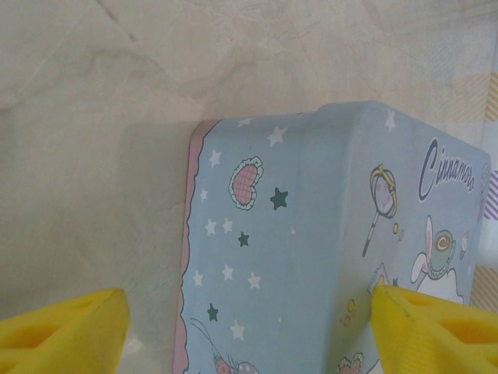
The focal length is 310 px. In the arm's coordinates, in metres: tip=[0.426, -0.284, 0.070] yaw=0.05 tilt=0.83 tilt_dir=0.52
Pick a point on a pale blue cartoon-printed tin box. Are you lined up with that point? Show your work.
Pale blue cartoon-printed tin box: at (334, 202)
Going straight down, the gripper lands at: (247, 303)
Offset right in the picture: about 0.005 m
Offset up in the picture: about 0.034 m
Picture right, in the arm's axes = (cos(yaw), sin(yaw)) = (cos(0.05), sin(0.05)) = (0.999, 0.050)
Picture up, in the arm's axes = (-sin(yaw), cos(yaw)) = (-0.050, 0.999)
Move = offset right * picture right + offset up * picture up = 0.005 * (0.999, 0.050) + 0.034 * (-0.050, 0.999) = (0.003, 0.034) m
Target = tip + move = (0.426, -0.284) + (0.003, 0.034) = (0.429, -0.250) m
Distance to move = sqrt(0.003^2 + 0.034^2) = 0.034 m
Lined up (within 0.02 m)? 0.034 >= 0.02, so no
